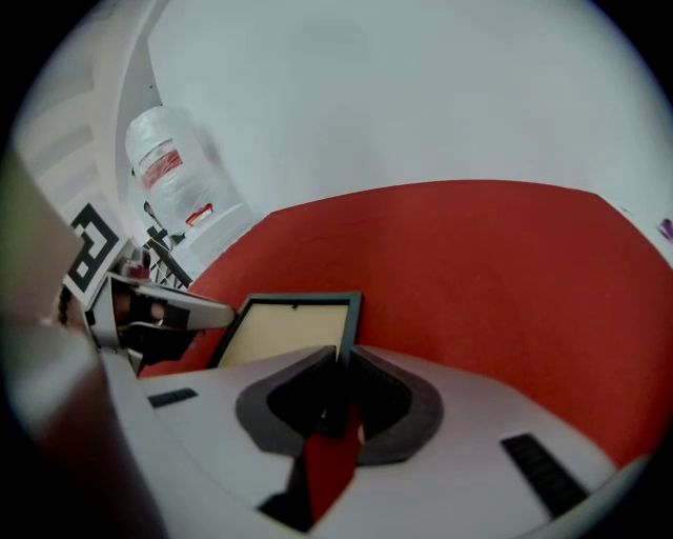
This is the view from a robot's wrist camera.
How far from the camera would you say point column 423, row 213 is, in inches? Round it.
9

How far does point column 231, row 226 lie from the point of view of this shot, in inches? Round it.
19

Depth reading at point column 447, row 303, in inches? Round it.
5

